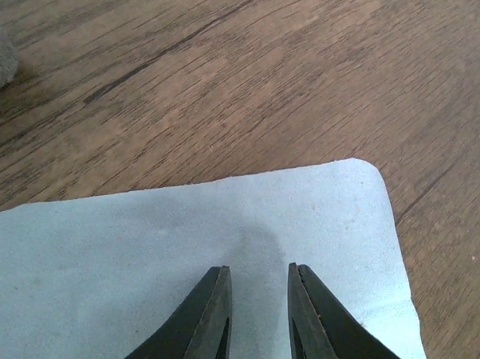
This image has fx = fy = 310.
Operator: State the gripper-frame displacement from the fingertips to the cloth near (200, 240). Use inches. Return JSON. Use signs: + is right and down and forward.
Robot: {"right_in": -0.8, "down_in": -0.4, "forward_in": 0.4}
